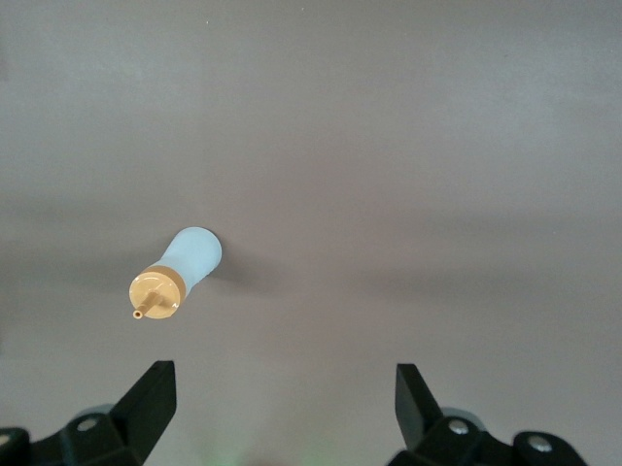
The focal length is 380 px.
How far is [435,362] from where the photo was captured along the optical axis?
59.1 centimetres

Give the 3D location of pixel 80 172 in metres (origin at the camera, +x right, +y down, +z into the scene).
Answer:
(-0.319, -0.085, 0.509)

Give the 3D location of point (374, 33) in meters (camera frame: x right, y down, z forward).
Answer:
(0.076, -0.252, 0.467)

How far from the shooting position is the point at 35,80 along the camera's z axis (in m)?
0.478

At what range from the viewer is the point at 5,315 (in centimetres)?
56.4

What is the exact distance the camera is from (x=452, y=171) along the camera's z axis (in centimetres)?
51.2

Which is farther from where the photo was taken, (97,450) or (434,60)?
(434,60)

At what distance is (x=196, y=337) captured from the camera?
1.893 feet

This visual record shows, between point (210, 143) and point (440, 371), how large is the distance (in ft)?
1.607

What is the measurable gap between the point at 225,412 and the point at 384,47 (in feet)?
1.951

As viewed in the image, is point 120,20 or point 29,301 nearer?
point 120,20

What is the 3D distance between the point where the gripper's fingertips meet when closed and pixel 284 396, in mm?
488

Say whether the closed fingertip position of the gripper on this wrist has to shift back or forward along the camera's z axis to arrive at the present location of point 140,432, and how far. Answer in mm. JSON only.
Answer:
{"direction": "back", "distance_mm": 43}

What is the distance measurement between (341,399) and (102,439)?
1.838ft

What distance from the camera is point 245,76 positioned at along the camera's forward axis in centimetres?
47.8

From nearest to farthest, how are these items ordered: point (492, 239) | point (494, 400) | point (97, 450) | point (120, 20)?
point (97, 450) < point (120, 20) < point (492, 239) < point (494, 400)

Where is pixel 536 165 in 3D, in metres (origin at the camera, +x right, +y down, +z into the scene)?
(0.306, -0.095, 0.512)

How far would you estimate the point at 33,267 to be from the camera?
545 millimetres

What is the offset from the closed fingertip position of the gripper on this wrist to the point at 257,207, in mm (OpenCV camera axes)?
(-68, -98, 359)

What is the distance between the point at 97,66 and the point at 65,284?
313mm

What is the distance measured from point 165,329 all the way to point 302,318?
211 mm

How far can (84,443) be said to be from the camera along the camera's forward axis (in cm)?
9.8

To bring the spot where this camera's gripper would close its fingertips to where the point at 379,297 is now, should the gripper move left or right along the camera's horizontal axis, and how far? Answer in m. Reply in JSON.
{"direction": "right", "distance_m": 0.109}

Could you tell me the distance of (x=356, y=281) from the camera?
0.554m

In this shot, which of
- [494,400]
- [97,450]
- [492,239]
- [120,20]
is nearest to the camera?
[97,450]

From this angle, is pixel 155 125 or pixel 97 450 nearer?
pixel 97 450

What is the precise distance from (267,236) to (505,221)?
33.9 centimetres
